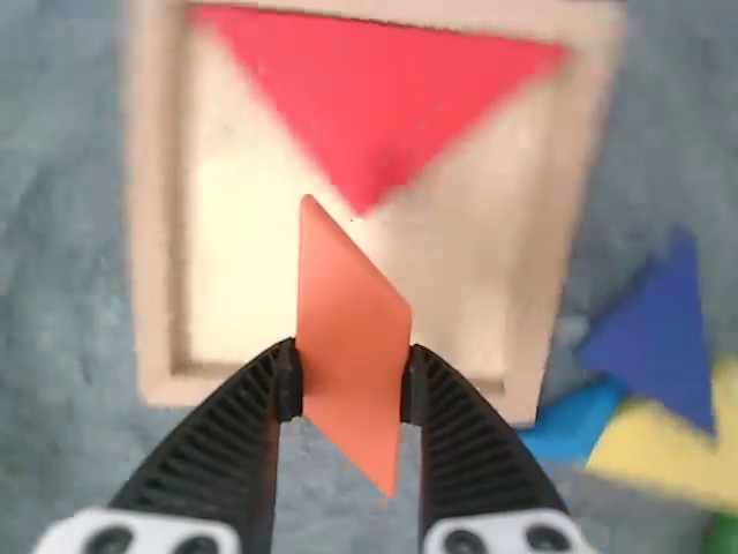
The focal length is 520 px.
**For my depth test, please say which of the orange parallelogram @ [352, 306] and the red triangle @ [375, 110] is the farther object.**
The red triangle.

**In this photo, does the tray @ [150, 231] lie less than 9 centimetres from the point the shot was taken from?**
No.

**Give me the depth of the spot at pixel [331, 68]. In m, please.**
0.141 metres.

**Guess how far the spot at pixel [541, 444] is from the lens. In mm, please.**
161 millimetres.

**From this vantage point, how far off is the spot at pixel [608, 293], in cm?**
15.6 centimetres.

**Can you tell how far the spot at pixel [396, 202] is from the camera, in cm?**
15.2 centimetres.

